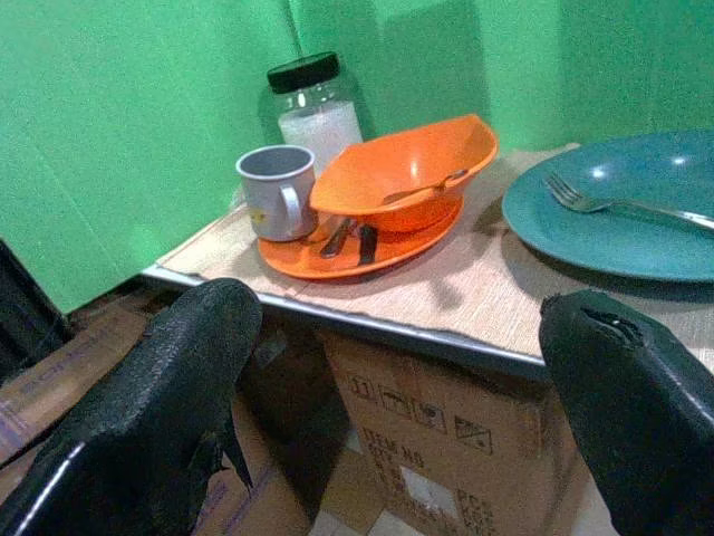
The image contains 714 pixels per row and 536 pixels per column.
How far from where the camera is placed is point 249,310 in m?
0.095

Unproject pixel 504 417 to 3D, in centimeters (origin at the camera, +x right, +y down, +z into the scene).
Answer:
(15.6, 16.3, 48.7)

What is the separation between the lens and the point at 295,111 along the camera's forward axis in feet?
1.834

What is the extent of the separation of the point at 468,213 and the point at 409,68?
22.3 centimetres

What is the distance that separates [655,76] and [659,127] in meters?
0.049

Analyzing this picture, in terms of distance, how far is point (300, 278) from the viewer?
0.409 metres

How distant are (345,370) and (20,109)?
0.478 meters

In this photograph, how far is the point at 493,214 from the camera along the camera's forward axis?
419 mm

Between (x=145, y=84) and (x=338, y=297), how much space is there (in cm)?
34.5

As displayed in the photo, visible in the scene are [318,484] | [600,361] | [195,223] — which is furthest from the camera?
[318,484]

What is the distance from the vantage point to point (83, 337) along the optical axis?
75.0cm

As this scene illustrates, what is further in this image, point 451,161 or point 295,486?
point 295,486

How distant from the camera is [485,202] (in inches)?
17.45

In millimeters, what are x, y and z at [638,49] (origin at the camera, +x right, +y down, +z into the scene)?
(260, -202, 419)

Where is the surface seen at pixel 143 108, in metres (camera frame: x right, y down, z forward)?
(-0.243, -0.176, 0.504)

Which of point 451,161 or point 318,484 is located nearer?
point 451,161

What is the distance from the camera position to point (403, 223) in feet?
1.288

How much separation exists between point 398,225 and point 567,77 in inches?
9.74

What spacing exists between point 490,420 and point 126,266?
0.446 m

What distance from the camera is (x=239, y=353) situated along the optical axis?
0.297 ft

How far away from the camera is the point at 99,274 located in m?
0.494

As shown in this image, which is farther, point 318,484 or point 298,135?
point 318,484

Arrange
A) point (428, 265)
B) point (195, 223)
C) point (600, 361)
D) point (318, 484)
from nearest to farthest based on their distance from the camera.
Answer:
point (600, 361) < point (428, 265) < point (195, 223) < point (318, 484)
